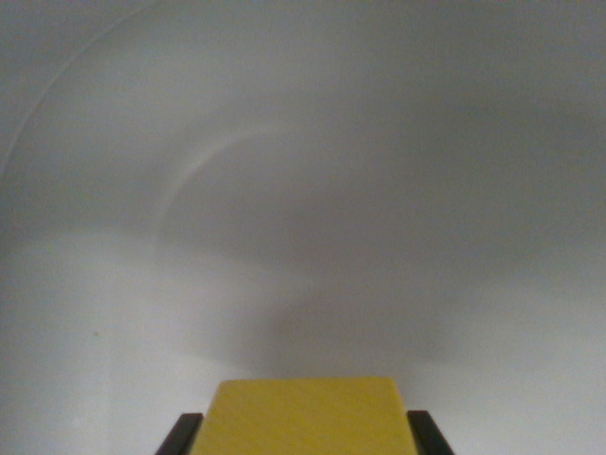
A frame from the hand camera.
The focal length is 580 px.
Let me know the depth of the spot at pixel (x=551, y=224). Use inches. 6.4 inches
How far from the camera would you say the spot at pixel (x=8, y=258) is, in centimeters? 16.2 centimeters
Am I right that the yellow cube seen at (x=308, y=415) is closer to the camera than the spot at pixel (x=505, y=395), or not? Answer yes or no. Yes
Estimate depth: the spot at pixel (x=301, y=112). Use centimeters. 16.0 centimeters
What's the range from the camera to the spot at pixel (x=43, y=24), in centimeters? 15.0 centimeters
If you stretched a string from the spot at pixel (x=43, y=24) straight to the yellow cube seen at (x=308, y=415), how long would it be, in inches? 4.7 inches
